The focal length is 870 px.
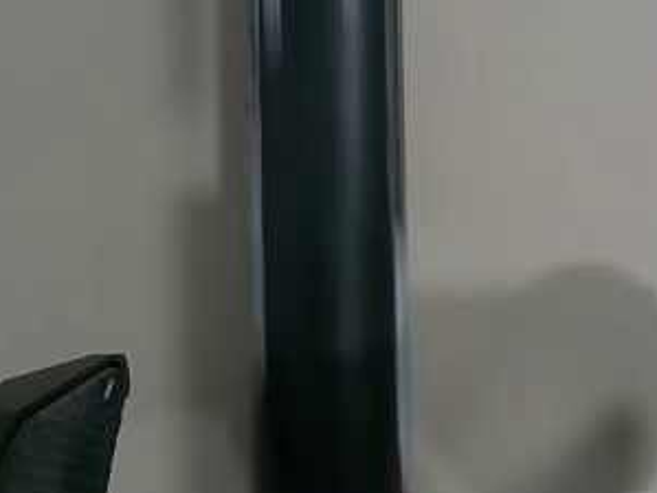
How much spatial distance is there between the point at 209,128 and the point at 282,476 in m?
0.04

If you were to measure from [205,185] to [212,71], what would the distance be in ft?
0.05

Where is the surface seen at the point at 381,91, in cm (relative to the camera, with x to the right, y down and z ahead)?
(0.6, -1.8, 10.3)

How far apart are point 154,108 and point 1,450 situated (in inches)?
2.11

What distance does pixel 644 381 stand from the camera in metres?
0.11

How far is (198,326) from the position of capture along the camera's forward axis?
111 mm

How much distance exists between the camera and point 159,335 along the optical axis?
0.11m

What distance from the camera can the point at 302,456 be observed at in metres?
0.10

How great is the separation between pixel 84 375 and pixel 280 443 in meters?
0.03

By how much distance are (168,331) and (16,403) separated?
35mm

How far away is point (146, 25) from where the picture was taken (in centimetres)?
11.1

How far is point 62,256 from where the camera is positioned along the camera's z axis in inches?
4.43

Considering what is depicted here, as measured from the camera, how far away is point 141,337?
4.40 inches

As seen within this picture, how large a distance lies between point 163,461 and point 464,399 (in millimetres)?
40

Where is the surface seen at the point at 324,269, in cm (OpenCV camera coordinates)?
(0.0, 0.3, 10.2)

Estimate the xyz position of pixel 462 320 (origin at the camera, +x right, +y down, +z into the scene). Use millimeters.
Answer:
(17, 10, 111)

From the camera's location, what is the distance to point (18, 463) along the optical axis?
7.2 centimetres

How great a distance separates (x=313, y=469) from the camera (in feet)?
0.34
